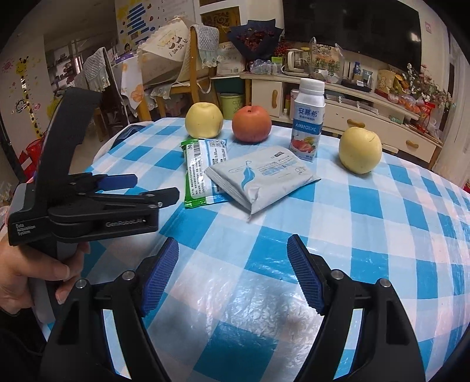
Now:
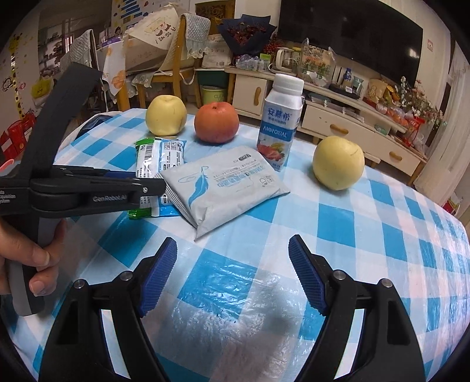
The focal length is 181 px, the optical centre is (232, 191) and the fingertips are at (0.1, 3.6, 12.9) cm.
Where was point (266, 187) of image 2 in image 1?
[302, 174]
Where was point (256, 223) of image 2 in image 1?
[301, 202]
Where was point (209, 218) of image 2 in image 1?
[261, 196]
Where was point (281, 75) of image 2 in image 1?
[305, 79]
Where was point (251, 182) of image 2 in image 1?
[289, 171]
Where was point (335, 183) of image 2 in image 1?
[360, 167]
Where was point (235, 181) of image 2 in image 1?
[275, 171]
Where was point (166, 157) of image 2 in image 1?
[213, 153]
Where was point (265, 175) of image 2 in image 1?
[299, 166]
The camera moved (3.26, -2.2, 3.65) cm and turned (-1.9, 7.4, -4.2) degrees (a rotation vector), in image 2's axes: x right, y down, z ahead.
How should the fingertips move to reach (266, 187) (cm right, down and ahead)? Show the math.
In image 1: (302, 174)
Lens distortion: too large to triangulate
Depth: about 21.3 cm
Right of the camera: about 4.1 cm
Down from the camera: about -0.6 cm
From the fingertips = (right, down, depth) - fingertips = (4.1, -0.6, 21.3) - (0.1, 3.6, 12.9) = (4.0, -4.2, 8.4) cm
Between the fingers? no
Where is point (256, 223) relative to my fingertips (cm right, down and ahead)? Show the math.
In image 1: (301, 202)
Lens distortion: small
Without the rotation = (301, 202) rotated by (1.9, -7.4, 4.2) degrees = (275, 200)
Disparity in y = 200 - 223 = -23 px
Pixels from centre = 200 - 191 = 9 px
Depth = (focal length * move down - pixels from centre * move ahead) / disparity = (181 * (-2.2) - 9 * 3.65) / (-23) = (-398.2 - 32.85) / (-23) = -431.05 / (-23) = 18.7 cm
Right of the camera = (x - centre x) * depth / focal length = (256 - 232) * 18.7 / 181 = 2.5 cm
Down from the camera = (y - centre y) * depth / focal length = (223 - 191) * 18.7 / 181 = 3.3 cm
From the fingertips = (right, down, depth) - fingertips = (2.5, 3.3, 18.7) - (0.1, 3.6, 12.9) = (2.4, -0.3, 5.8) cm
Between the fingers? no
